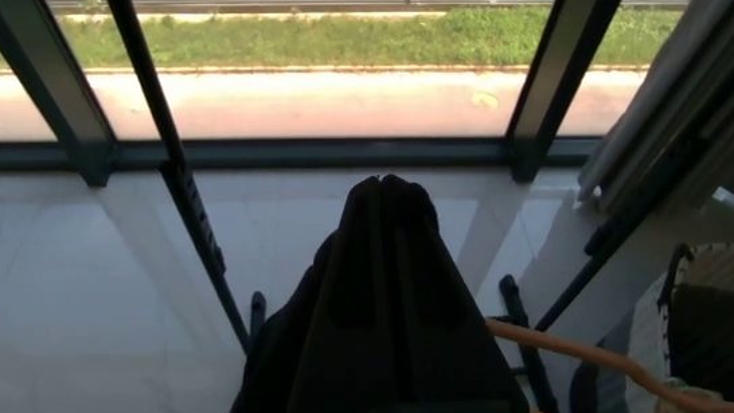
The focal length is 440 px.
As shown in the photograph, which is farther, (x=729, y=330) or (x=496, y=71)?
(x=496, y=71)

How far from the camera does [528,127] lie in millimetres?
1212

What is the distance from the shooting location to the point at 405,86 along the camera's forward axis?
4.222 feet

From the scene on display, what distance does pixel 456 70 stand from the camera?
1.259 m

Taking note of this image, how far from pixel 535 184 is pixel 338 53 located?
2.257ft

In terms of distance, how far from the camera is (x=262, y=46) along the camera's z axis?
46.00 inches

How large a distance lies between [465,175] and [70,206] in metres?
1.118

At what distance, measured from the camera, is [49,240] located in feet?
3.560

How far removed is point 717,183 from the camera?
3.869 feet

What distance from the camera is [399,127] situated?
1.353 metres

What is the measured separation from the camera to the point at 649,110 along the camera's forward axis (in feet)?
3.461

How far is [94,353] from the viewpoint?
93.8cm

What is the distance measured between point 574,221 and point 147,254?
3.780 feet

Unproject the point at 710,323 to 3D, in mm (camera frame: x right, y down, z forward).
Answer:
(684, 233, 916)

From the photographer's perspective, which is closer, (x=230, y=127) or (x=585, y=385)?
(x=585, y=385)

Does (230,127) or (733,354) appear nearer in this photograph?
(733,354)

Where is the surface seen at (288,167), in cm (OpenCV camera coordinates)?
(-23.3, -11.6, 129.9)

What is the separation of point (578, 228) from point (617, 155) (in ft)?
0.715

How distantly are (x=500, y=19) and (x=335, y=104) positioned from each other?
500 mm

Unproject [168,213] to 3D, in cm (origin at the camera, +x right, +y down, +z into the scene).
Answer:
(-54.2, 1.9, 117.7)

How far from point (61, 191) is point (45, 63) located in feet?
1.218
